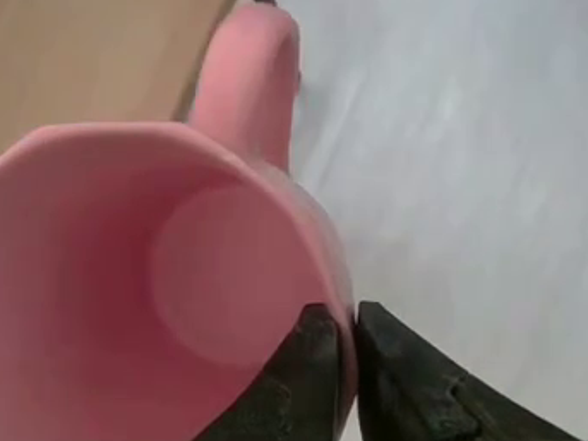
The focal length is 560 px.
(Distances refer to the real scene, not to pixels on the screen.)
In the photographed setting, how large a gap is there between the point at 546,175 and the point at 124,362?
0.267 metres

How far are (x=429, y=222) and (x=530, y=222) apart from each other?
0.188ft

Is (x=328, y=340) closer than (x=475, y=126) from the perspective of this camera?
Yes

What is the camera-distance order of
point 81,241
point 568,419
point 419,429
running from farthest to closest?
point 568,419
point 81,241
point 419,429

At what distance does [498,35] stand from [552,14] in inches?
1.31

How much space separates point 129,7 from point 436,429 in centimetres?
18.3

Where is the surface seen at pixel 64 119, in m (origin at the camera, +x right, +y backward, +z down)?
(-0.081, -0.197, -0.036)

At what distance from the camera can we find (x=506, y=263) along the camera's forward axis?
1.043 feet

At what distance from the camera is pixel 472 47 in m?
0.328

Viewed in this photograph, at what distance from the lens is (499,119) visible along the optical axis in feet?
1.062

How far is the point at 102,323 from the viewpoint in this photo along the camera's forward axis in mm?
138

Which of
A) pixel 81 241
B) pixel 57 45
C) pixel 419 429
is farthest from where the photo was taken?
pixel 57 45

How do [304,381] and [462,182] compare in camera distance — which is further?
[462,182]

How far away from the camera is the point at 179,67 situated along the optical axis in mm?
193

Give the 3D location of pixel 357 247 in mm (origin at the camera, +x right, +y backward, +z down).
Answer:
(38, -329, 16)

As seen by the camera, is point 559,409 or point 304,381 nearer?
point 304,381

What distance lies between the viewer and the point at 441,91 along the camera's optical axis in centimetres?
32.9

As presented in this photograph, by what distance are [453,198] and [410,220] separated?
28mm

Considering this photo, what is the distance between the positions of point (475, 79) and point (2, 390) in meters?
0.295

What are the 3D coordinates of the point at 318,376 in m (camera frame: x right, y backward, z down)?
(0.003, -0.071, 0.020)

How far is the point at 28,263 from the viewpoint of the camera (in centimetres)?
12.0

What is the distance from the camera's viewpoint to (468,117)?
0.326m

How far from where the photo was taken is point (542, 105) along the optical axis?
321 millimetres
